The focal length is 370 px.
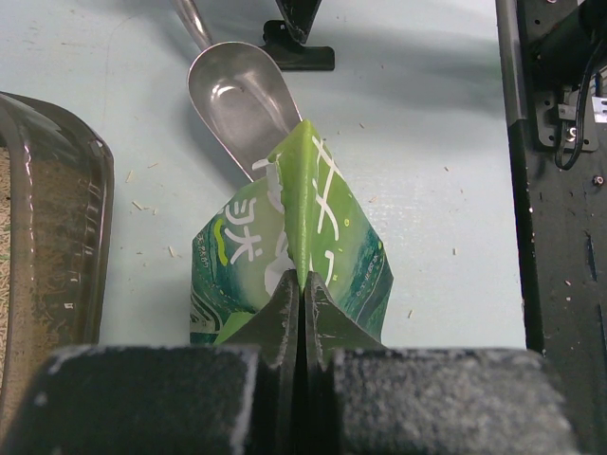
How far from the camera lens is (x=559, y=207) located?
0.367m

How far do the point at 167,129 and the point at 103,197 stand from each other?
0.352 ft

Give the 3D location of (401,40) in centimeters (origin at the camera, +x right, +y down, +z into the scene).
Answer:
(10.0, -20.3, 38.9)

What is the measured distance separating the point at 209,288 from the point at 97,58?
0.923 ft

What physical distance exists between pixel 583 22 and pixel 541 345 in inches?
11.80

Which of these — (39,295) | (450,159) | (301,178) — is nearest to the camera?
(301,178)

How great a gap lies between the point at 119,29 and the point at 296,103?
0.188m

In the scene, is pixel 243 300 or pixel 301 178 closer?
pixel 301 178

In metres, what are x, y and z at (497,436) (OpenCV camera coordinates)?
(0.016, 0.018, 0.031)

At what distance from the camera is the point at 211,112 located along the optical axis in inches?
12.84

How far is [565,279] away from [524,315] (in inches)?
2.17

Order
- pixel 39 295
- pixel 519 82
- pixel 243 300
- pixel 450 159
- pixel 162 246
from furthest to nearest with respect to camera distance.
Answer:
pixel 519 82
pixel 450 159
pixel 162 246
pixel 39 295
pixel 243 300

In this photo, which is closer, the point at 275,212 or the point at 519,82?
the point at 275,212

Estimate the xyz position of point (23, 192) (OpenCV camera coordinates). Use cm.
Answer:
(-15.4, -2.0, 19.5)

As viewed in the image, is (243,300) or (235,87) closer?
(243,300)

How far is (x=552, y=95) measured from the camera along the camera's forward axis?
15.23 inches

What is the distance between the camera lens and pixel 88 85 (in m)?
0.327

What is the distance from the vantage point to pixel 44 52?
32.8cm

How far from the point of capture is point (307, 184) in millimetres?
137

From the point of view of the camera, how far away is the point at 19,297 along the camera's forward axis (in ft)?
0.628

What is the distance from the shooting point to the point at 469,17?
0.409m

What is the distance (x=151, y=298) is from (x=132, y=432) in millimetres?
288

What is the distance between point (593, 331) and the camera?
1.119 ft
